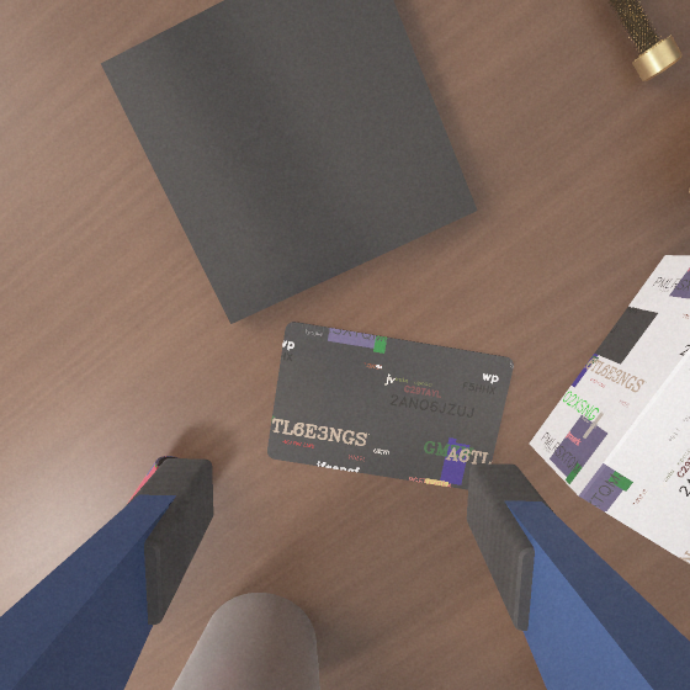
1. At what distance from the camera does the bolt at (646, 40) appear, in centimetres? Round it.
roughly 17 cm
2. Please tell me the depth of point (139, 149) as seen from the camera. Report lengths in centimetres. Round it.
roughly 18 cm
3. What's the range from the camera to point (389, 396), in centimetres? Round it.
roughly 20 cm
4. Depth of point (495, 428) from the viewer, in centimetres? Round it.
roughly 20 cm
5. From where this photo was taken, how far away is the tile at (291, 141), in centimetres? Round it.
roughly 18 cm
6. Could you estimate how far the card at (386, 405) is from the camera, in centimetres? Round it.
roughly 20 cm
